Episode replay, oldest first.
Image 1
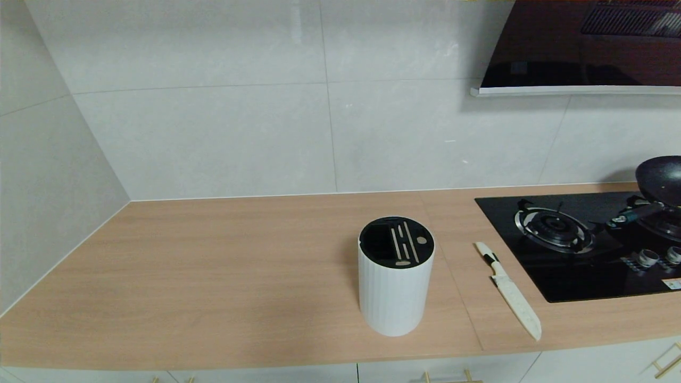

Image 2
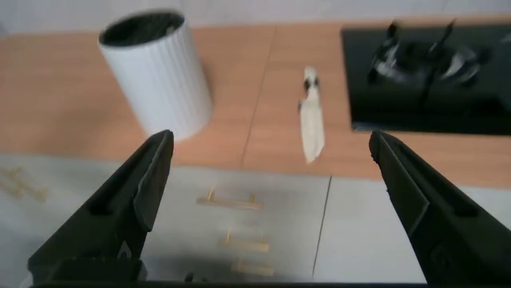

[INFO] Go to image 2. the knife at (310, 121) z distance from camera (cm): 50.0
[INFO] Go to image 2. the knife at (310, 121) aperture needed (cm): 4.3
